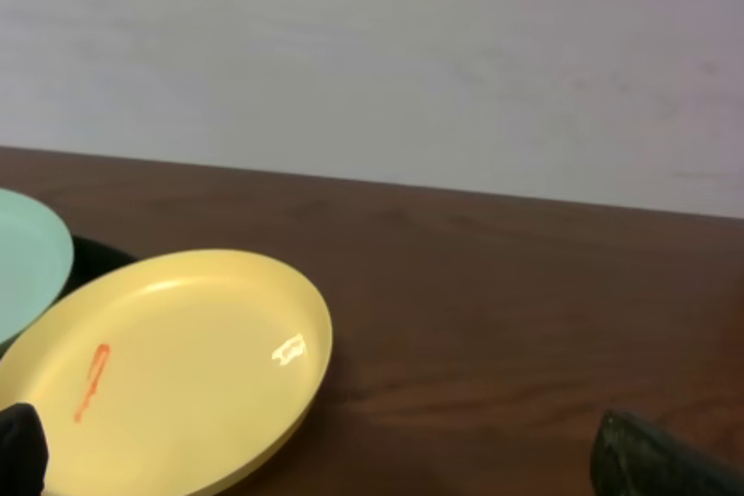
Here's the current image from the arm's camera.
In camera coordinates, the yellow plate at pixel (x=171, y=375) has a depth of three hundred eighteen millimetres.
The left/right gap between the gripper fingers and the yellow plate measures eighty-one millimetres to the left.
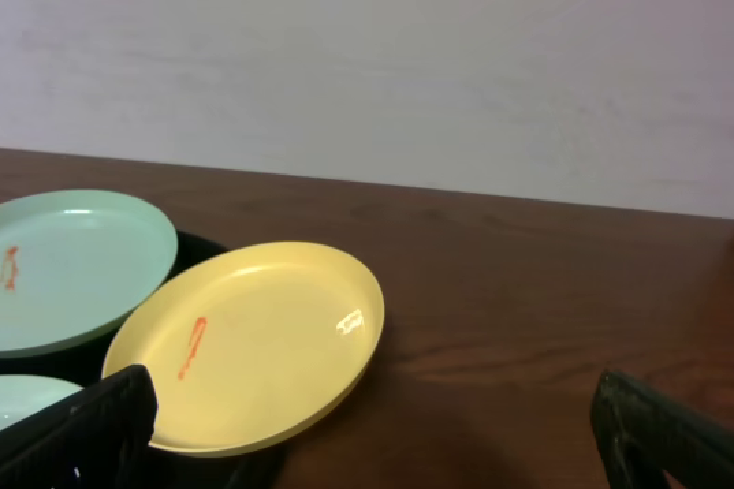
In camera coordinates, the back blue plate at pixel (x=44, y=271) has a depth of three hundred fifty-three millimetres.
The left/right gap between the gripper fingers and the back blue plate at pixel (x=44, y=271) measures two hundred sixty-one millimetres to the left.
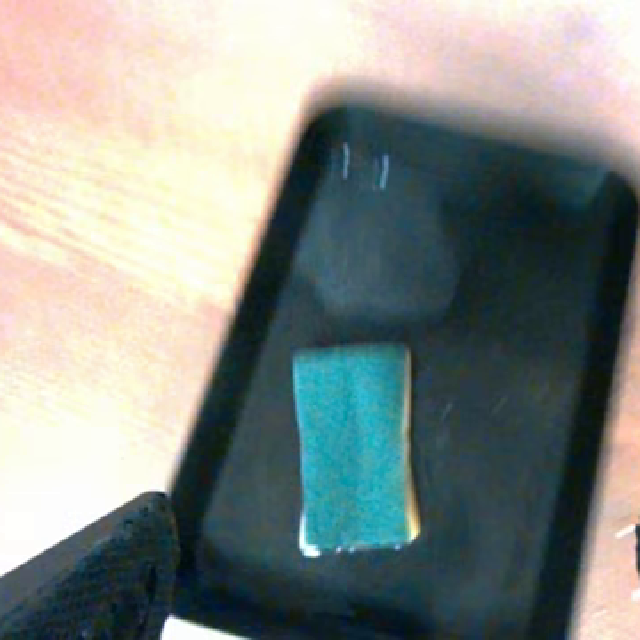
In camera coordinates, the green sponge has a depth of two hundred eighty millimetres.
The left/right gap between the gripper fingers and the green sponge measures twenty-six millimetres to the left.
